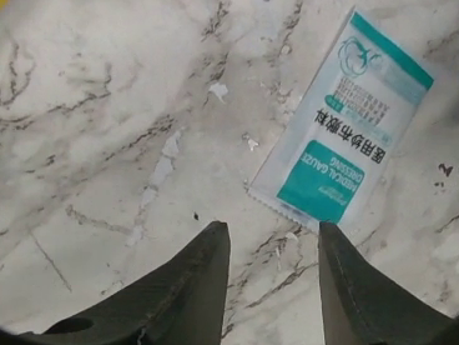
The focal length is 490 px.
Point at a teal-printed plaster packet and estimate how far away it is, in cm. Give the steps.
Location: (321, 171)
Edges: (293, 219), (395, 44)
Apparent span = √((395 − 293)² + (219 − 44)²) = 203 px
Actual span ≈ 9.8 cm
Distance from the camera = focal length × actual span / apparent span = 490 × 9.8 / 203 = 23.7 cm
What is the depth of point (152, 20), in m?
0.192
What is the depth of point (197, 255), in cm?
11.4
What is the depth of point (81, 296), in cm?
20.1
